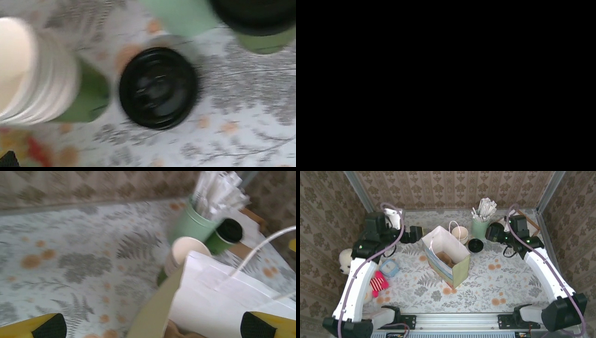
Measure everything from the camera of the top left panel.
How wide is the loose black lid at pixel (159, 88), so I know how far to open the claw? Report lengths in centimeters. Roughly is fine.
9

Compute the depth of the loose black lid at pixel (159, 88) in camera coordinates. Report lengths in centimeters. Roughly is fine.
33

